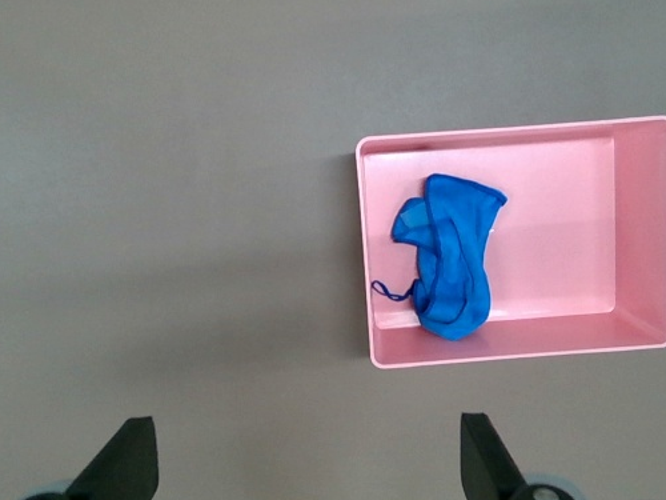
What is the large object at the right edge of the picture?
It is a pink rectangular bin.

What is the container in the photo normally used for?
Holding or storing things

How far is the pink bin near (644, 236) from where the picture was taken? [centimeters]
Roughly 55.9 cm.

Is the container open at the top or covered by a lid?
It is open at the top, with no lid on it.

